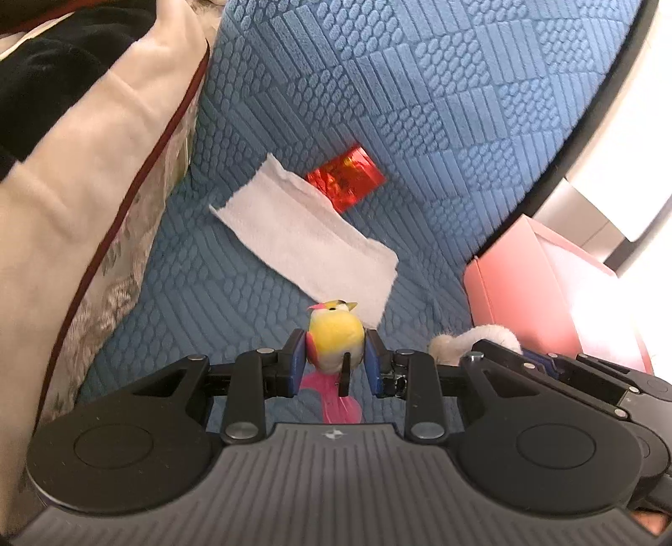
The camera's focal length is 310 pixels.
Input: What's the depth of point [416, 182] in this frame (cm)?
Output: 33.5 cm
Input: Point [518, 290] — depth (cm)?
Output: 30.2 cm
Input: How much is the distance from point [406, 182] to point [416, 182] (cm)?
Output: 1.1 cm
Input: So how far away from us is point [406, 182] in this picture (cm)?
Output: 33.8 cm
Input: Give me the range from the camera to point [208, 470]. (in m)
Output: 0.047 m
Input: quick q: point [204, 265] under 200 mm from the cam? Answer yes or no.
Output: no
